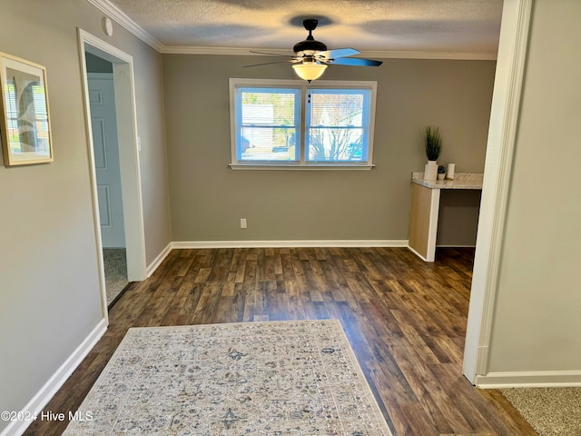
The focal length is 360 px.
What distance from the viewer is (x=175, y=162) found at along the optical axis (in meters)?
4.58

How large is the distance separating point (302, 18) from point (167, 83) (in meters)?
2.06

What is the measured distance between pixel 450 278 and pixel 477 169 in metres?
1.76

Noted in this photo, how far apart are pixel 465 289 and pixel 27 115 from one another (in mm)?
3701

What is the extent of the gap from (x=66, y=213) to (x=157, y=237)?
194cm

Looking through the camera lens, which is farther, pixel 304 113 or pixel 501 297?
pixel 304 113

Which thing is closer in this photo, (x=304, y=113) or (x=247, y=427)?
(x=247, y=427)

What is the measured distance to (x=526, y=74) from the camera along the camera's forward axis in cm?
184

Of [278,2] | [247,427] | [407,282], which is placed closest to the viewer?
[247,427]

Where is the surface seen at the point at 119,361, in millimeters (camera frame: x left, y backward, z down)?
(1098, -2328, 923)

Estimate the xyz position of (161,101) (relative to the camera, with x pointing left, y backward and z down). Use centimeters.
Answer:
(154, -433, -139)

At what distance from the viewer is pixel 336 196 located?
4.77 metres

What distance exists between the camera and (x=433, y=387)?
213 cm

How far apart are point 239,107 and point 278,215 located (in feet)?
4.75

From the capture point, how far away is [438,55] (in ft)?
14.6

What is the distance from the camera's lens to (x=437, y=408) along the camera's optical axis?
6.45ft

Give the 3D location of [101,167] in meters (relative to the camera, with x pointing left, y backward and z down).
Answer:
(2.38, -4.55, -0.63)

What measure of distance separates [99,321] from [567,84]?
3.28 meters

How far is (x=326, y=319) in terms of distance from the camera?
115 inches

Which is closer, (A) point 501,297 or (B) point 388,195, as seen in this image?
(A) point 501,297

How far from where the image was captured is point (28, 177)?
73.5 inches

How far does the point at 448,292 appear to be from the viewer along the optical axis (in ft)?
11.4

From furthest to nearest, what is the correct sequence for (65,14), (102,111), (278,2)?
(102,111), (278,2), (65,14)
